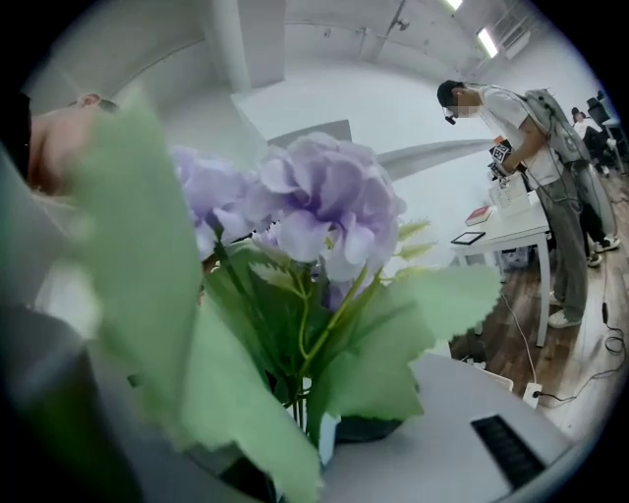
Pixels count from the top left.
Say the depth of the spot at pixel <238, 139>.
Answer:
~0.683 m
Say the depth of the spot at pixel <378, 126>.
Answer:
~0.825 m
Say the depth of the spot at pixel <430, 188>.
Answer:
~0.980 m
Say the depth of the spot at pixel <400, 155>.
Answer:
~0.891 m
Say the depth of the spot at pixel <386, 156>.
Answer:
~0.829 m
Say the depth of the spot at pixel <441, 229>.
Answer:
~0.919 m
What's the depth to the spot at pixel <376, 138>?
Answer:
~0.801 m
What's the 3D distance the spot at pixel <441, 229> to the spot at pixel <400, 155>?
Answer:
~0.638 m
